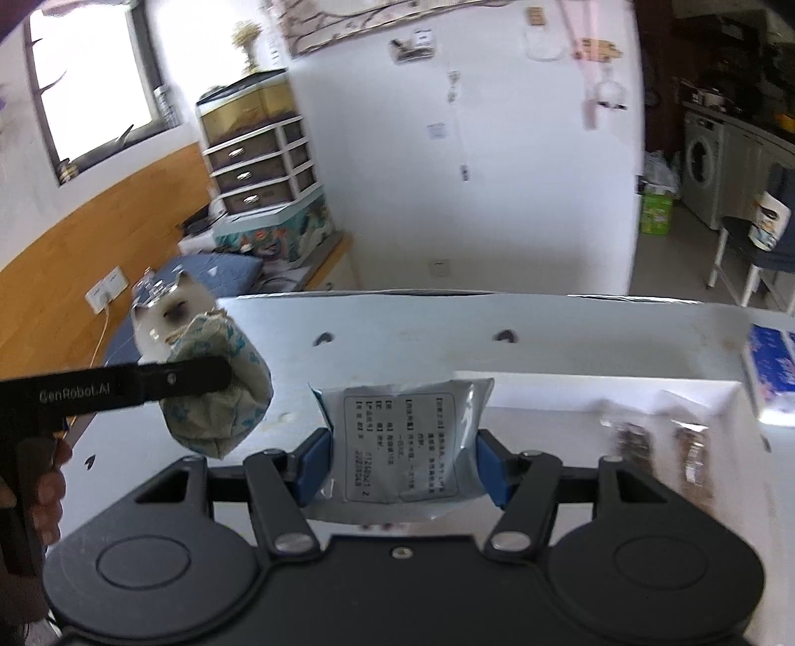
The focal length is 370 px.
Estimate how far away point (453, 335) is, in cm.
48.3
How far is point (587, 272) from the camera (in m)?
1.26
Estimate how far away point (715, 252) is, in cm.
169.5
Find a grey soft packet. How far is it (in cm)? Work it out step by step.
Pixel: (404, 463)
Edges: (397, 384), (401, 522)
Size in pixels = sqrt((401 - 397)**2 + (522 - 384)**2) = 138 px
Real size ~ 5.1 cm
Depth = focal length * real size / size in pixels = 370 * 5.1 / 138 = 13.7 cm
